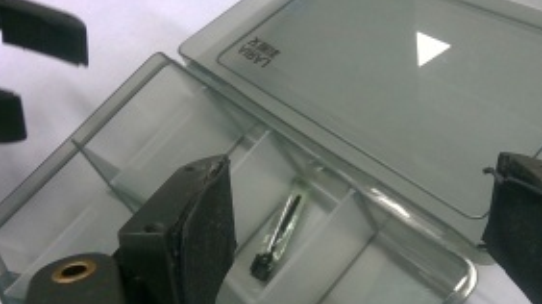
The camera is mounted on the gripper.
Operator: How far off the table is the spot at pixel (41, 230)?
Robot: 20 millimeters
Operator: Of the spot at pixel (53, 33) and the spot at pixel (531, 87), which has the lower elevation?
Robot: The spot at pixel (531, 87)
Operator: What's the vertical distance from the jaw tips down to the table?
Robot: 71 millimeters
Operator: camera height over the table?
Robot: 172 millimeters
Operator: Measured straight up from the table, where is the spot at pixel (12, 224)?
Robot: 35 millimeters
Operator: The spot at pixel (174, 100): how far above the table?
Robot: 18 millimeters
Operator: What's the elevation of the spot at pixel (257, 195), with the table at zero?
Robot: 19 millimeters
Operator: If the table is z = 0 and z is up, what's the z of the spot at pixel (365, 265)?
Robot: 0 millimeters
